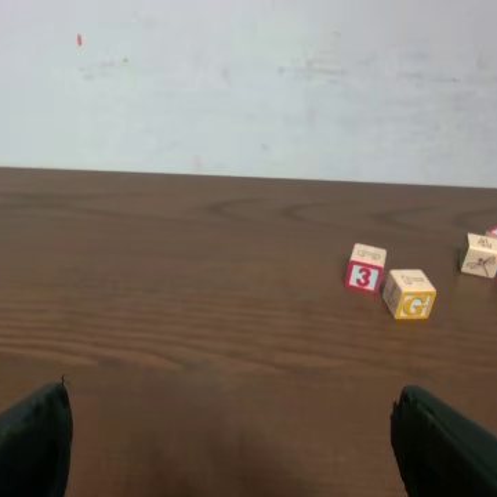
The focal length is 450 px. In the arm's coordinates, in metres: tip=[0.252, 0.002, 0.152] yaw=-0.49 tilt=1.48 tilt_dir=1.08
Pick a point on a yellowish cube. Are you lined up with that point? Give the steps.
Yellowish cube: pixel (410, 291)
Going straight down, the gripper lands: below the image
Error right in the image ~ 0.148 m
Error up in the image ~ 0.225 m
Image right, in the arm's axes = (cos(yaw), sin(yaw)) = (cos(-0.49), sin(-0.49)) = (0.882, -0.471)
Image up, in the arm's axes = (-sin(yaw), cos(yaw)) = (0.471, 0.882)
Move = error right * image right + error up * image up = 0.148 * (0.882, -0.471) + 0.225 * (0.471, 0.882) = (0.237, 0.129) m
Goal = tip + move = (0.252, 0.002) + (0.237, 0.129) = (0.489, 0.131) m
Distance to move = sqrt(0.237**2 + 0.129**2) = 0.270 m
Lined up (within 0.02 m)? 0.270 >= 0.02, so no
